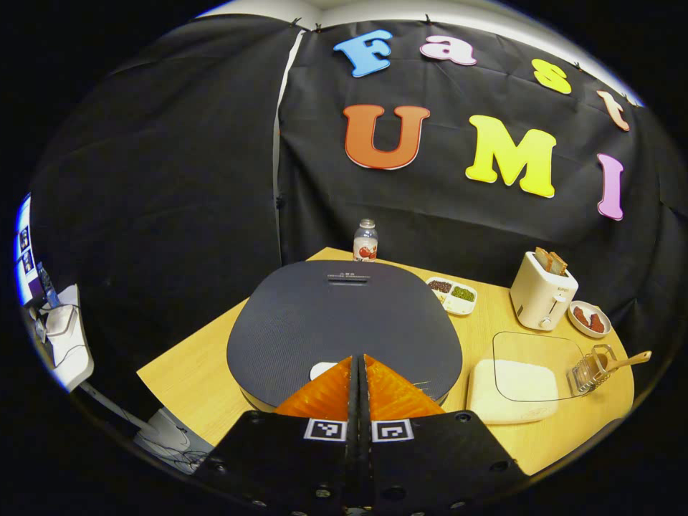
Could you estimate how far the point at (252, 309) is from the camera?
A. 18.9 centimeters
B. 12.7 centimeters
A
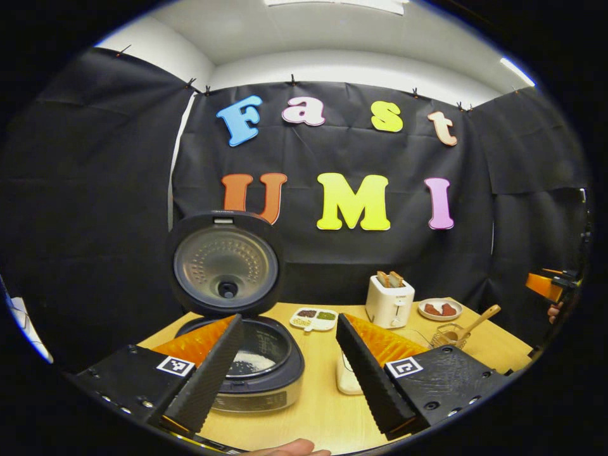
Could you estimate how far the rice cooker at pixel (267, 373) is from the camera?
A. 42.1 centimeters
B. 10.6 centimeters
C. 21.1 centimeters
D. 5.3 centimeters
C
